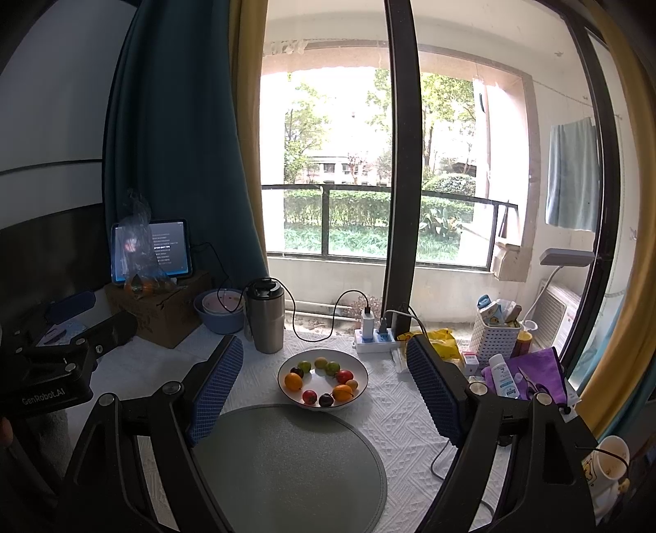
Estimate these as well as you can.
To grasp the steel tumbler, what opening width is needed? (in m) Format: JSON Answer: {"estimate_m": 0.086}
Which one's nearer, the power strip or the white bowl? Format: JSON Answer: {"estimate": "white bowl"}
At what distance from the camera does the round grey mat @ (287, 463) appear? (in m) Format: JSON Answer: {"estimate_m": 0.290}
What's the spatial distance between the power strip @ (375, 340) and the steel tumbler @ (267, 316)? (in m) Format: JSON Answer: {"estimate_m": 0.261}
